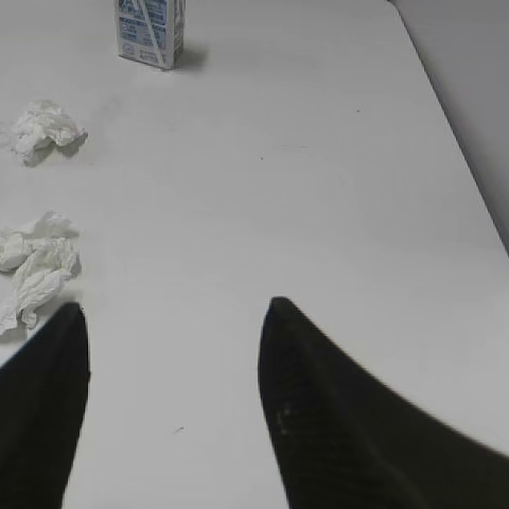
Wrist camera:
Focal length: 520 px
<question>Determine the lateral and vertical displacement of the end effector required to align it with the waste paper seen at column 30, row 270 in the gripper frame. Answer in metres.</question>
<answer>left 0.100 m; down 0.101 m</answer>
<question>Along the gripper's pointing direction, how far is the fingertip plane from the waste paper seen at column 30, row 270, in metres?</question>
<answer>0.227 m</answer>
